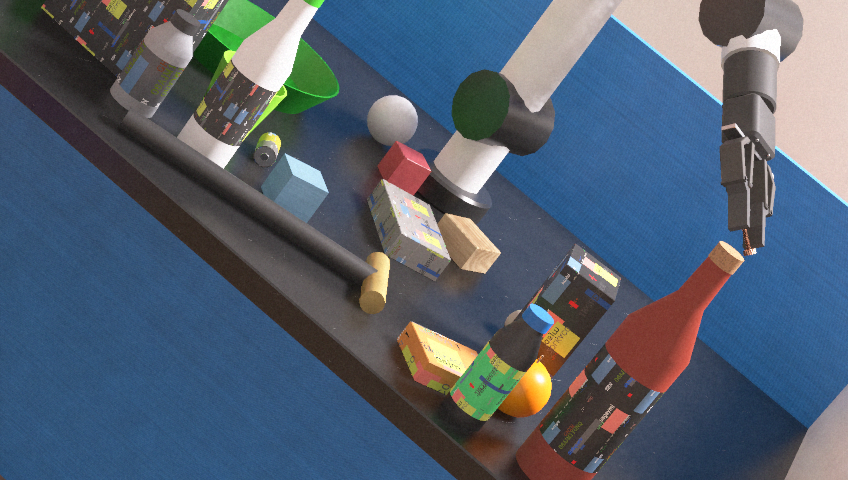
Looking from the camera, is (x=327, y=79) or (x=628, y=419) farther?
(x=327, y=79)

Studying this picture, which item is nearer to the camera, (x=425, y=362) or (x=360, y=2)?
(x=425, y=362)

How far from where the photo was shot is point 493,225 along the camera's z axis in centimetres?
242.5

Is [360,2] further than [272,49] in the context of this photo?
Yes

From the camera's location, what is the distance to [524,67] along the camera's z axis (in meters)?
2.289

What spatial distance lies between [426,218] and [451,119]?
516 millimetres

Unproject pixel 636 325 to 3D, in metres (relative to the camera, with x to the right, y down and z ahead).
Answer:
(0.206, 0.083, 1.773)

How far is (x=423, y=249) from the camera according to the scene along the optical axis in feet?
6.847

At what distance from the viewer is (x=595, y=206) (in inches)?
102.76

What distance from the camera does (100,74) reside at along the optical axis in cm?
199.2

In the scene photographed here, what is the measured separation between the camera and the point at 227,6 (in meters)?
2.382

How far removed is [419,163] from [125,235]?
2.402ft

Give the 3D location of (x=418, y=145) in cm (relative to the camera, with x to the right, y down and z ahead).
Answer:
(-0.8, -13.0, 251.0)

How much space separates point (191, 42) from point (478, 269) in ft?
1.591

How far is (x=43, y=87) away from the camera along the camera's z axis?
1867mm

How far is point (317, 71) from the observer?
7.809ft

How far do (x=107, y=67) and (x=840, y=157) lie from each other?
4347 millimetres
